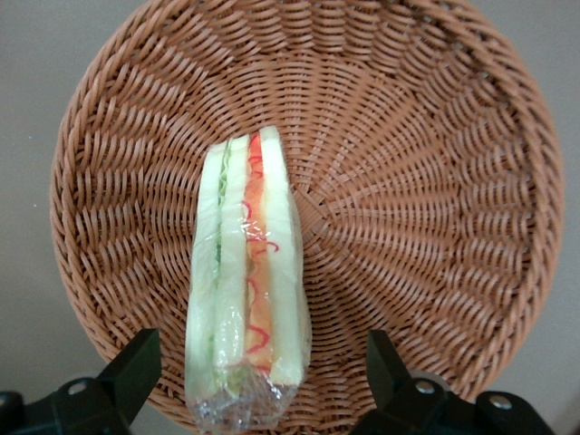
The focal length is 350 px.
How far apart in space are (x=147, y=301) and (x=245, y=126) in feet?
0.455

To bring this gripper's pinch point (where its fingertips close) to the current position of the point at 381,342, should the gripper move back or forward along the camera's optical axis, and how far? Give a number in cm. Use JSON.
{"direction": "back", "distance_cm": 3.0}

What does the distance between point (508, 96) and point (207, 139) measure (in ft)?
0.593

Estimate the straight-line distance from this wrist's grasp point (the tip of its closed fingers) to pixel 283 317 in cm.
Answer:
1.8

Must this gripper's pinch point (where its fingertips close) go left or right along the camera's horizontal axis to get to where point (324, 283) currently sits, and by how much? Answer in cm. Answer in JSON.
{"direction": "right", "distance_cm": 3.5}

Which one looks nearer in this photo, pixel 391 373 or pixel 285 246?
pixel 391 373

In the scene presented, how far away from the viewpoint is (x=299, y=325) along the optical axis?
0.515 feet

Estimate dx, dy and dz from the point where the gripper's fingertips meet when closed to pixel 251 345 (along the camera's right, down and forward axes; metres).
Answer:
(-0.005, -0.002, -0.020)

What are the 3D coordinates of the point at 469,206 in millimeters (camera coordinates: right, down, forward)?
(115, -10, 226)

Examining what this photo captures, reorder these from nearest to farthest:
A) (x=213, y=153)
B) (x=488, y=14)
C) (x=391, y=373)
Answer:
(x=391, y=373), (x=213, y=153), (x=488, y=14)

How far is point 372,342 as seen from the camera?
0.443ft

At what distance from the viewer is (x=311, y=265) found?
0.245 meters

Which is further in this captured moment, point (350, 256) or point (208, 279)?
point (350, 256)

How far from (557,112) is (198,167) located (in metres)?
0.248

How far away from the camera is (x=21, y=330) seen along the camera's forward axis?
0.913ft

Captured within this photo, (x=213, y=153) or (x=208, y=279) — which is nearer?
(x=208, y=279)

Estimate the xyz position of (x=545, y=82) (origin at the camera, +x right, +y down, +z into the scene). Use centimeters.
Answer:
(17.0, -9.4, 23.5)

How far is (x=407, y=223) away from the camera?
237 mm

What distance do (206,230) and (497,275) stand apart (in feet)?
0.561

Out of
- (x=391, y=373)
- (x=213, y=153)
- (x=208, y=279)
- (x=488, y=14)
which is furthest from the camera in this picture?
(x=488, y=14)

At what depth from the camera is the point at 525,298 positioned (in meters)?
0.193

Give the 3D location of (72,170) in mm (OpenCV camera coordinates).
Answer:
(-132, -31, 210)

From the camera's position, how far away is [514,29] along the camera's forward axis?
23.2cm

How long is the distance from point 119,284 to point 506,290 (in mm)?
242

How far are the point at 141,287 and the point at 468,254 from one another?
0.221 meters

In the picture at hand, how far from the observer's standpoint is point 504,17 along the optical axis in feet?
0.759

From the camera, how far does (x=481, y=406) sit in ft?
0.311
